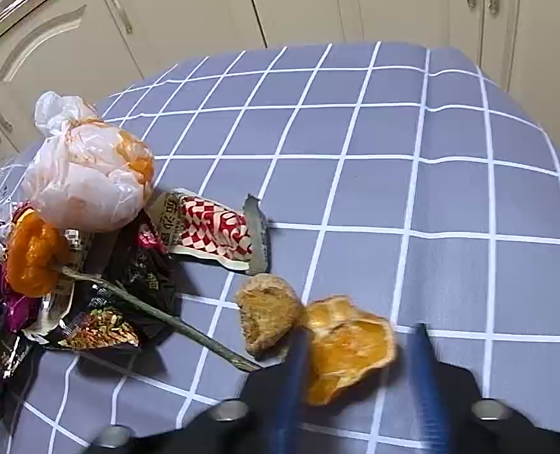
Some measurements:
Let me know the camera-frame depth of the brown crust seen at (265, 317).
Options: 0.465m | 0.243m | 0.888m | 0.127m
0.127m
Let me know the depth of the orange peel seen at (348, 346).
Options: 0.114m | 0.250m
0.114m
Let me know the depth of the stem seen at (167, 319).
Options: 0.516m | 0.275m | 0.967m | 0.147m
0.147m
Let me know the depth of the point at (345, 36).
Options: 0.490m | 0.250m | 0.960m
0.960m
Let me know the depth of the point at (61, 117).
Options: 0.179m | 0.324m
0.179m
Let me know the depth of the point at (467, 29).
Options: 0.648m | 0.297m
0.648m
